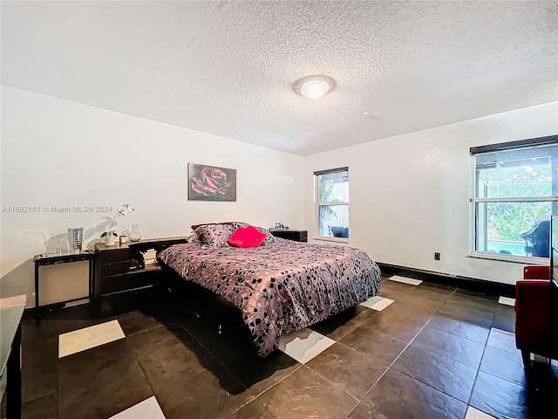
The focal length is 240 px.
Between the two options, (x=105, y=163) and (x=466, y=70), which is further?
(x=105, y=163)

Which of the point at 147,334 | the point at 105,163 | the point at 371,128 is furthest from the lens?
the point at 371,128

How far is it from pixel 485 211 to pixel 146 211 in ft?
15.4

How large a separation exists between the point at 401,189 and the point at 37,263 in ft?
15.8

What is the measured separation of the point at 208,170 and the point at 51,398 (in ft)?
10.0

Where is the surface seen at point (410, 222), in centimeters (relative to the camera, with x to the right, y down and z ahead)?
(215, 21, 388)

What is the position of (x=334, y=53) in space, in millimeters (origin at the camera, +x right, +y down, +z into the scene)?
(440, -1238, 1882)

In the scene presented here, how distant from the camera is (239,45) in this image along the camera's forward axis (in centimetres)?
181

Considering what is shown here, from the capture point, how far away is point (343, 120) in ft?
10.8

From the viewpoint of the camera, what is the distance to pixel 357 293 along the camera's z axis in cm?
249

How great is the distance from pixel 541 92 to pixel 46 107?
209 inches

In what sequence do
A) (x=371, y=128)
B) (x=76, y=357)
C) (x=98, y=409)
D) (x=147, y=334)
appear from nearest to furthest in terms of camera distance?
(x=98, y=409)
(x=76, y=357)
(x=147, y=334)
(x=371, y=128)

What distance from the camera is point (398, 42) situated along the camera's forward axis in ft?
5.76

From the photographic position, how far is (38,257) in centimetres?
239

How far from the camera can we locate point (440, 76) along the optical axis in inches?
86.4

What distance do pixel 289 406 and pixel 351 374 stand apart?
0.51 metres

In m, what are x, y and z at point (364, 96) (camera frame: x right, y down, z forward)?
(0.94, -1.24, 2.60)

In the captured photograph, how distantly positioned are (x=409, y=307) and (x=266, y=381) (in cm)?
196

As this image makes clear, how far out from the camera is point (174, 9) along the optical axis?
1.49 m

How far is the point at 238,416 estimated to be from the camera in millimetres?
1286

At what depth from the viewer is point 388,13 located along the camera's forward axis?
4.95 ft

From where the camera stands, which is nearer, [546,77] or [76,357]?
[76,357]
